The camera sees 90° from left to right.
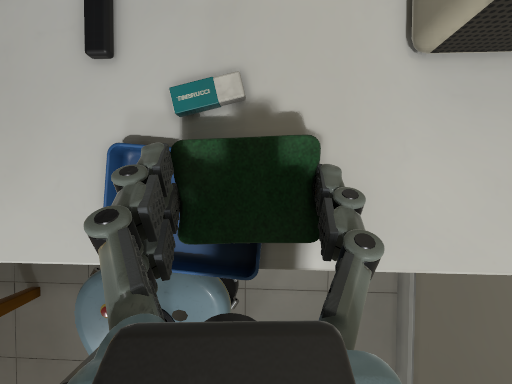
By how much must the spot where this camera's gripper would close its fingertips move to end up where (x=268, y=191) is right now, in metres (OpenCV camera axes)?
(0.014, 0.005, 0.008)

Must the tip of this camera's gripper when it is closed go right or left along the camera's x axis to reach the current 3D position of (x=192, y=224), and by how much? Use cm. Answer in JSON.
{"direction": "left", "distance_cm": 3.3}

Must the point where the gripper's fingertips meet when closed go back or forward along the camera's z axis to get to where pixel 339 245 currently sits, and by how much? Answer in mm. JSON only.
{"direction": "back", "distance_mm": 40}

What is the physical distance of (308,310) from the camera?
40.43 inches

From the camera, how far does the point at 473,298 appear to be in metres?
0.648

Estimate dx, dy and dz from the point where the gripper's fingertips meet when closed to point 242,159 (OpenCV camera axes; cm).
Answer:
(-0.2, -1.4, 0.8)

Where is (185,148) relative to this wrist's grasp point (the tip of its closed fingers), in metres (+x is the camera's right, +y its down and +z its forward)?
(-0.037, -0.021, 0.009)

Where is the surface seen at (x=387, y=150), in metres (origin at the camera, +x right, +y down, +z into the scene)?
(0.112, -0.035, 0.215)

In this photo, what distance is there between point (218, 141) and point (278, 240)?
0.070 m

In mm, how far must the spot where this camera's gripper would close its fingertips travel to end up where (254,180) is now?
10

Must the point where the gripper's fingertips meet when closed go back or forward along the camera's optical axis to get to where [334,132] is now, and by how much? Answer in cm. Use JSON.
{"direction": "forward", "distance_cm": 7.2}

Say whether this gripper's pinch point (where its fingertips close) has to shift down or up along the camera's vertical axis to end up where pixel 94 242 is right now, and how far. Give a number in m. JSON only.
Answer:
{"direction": "down", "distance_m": 0.022}

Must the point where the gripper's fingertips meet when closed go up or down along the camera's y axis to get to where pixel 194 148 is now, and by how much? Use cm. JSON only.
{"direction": "up", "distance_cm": 2.1}

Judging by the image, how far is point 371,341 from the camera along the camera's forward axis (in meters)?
1.017

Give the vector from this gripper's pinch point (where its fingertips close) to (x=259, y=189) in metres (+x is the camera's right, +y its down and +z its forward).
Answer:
(0.008, 0.004, 0.008)

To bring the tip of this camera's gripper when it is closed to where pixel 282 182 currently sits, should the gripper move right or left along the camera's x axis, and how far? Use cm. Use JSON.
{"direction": "right", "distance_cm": 2.2}

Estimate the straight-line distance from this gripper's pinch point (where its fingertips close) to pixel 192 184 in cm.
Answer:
3.4

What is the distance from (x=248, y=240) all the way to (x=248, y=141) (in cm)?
6.0

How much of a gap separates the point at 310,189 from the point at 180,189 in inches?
3.06

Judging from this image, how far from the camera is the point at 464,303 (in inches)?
26.67
